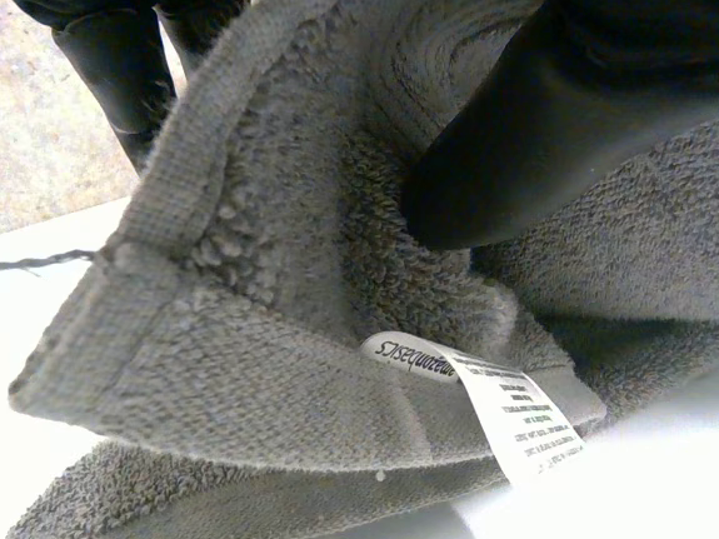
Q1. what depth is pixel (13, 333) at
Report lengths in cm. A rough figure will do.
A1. That's 40 cm.

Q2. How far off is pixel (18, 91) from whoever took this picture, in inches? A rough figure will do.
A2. Maybe 22 in.

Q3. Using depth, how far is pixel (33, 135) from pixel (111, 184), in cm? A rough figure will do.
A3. Roughly 10 cm.

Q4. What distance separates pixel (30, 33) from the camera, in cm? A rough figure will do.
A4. Depth: 55 cm.

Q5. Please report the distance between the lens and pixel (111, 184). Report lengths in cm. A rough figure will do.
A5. Approximately 64 cm.

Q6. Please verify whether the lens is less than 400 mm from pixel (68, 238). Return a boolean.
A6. false

